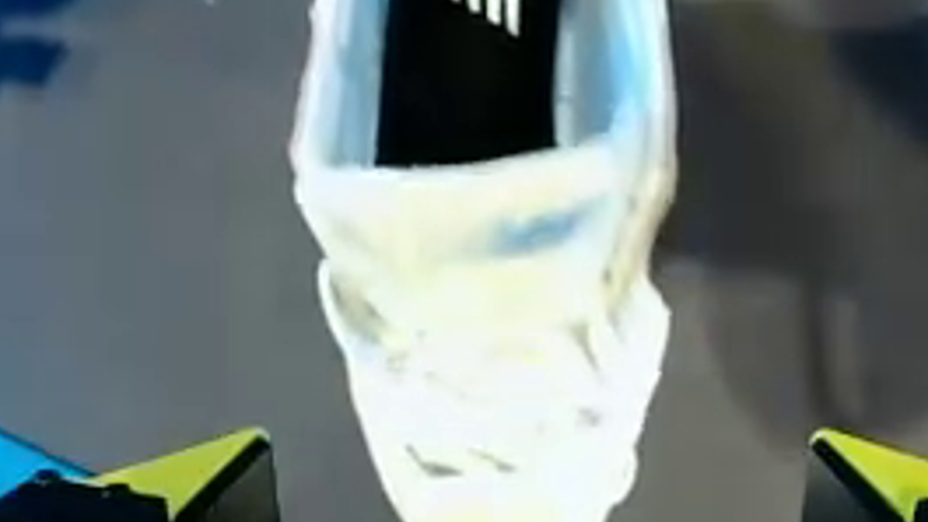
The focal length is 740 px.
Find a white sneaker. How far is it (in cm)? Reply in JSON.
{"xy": [485, 131], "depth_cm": 23.4}
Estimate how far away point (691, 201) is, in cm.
26.8
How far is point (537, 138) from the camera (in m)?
0.24
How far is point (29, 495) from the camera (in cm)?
7.0
